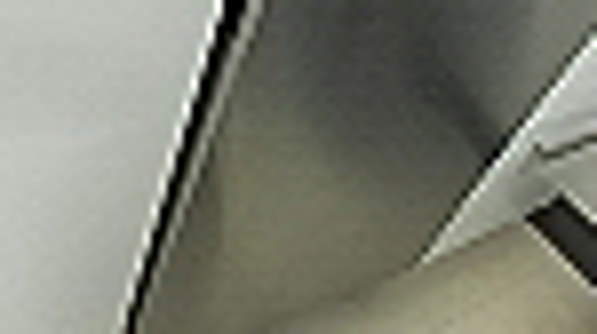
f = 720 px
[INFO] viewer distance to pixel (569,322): 145.6 cm
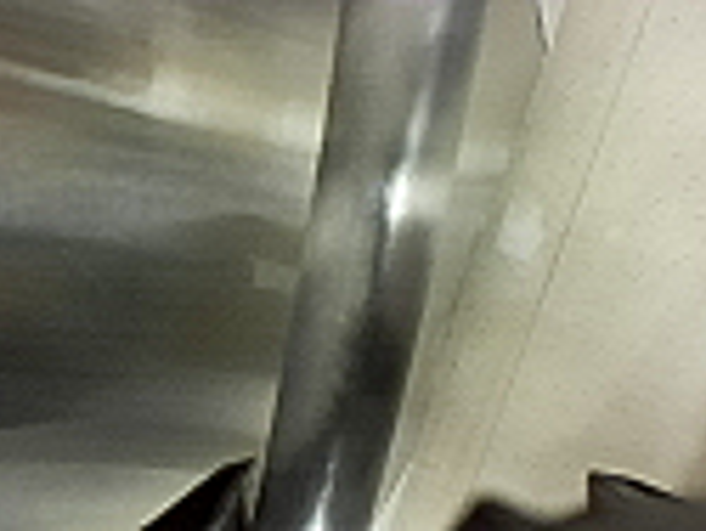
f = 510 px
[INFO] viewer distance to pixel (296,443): 11.3 cm
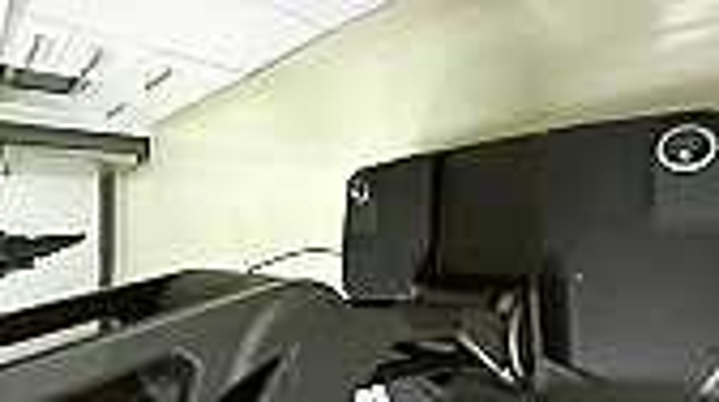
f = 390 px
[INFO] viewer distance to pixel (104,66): 141.5 cm
